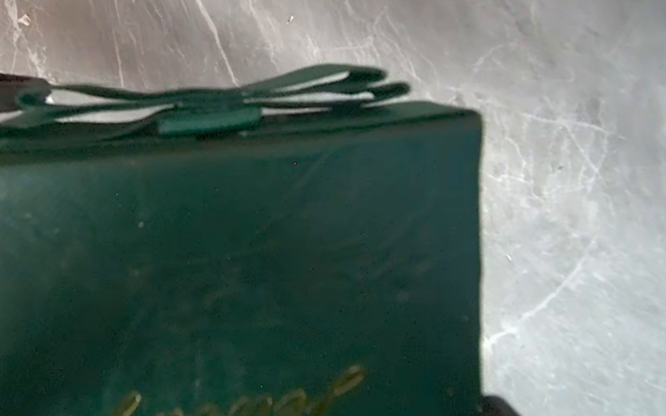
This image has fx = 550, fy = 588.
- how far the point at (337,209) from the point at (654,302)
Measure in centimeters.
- 21.5 cm.
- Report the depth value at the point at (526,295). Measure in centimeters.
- 26.2 cm.
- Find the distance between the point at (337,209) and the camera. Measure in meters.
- 0.085 m.
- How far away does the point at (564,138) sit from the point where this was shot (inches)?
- 9.7 in.
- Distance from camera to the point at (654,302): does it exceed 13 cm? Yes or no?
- Yes.
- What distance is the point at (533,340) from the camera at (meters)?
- 0.266 m.
